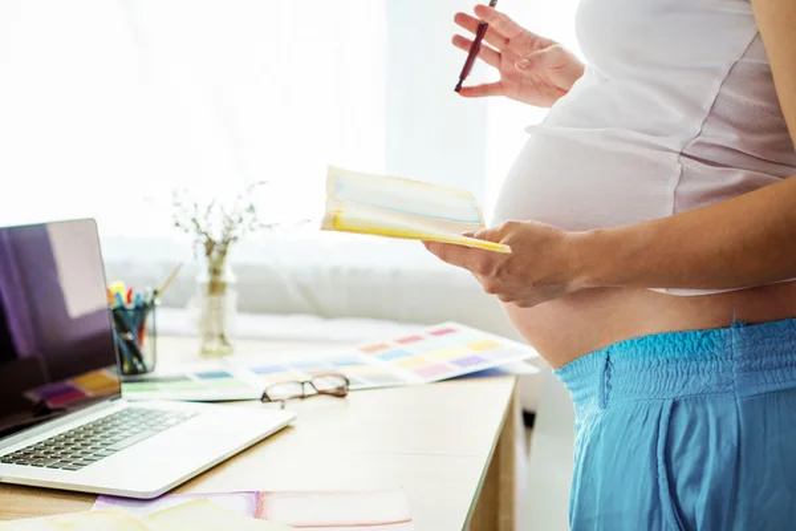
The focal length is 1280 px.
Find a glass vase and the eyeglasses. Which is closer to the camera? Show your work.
Glass vase: pixel (216, 308), depth ~ 208.5 cm
Eyeglasses: pixel (300, 388), depth ~ 181.1 cm
Comparison: 181.1 < 208.5
Answer: eyeglasses
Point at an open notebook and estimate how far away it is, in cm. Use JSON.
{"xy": [402, 209], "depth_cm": 151.6}
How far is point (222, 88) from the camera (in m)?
2.337
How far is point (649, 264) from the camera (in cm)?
135.1
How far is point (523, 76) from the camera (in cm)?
173.5
